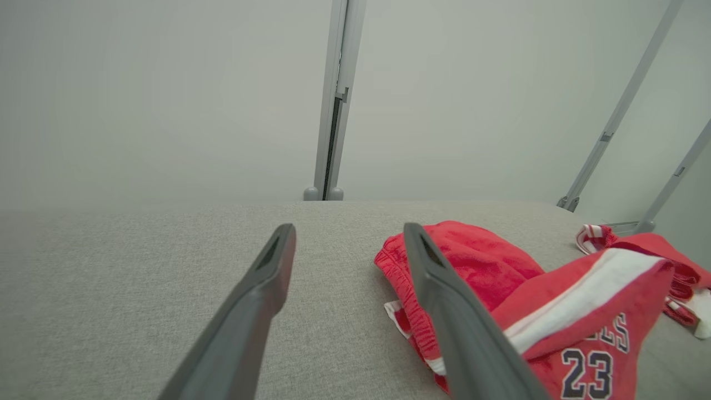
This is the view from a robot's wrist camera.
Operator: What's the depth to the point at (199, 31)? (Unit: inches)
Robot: approx. 19.6 in
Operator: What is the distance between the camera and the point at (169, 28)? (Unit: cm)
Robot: approx. 48.1 cm
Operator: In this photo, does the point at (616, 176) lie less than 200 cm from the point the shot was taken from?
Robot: yes
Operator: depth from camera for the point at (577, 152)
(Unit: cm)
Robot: approx. 95.5 cm
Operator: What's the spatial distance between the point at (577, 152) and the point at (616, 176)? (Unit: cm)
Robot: approx. 29.1 cm
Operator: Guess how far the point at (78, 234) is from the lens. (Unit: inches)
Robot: approx. 10.7 in
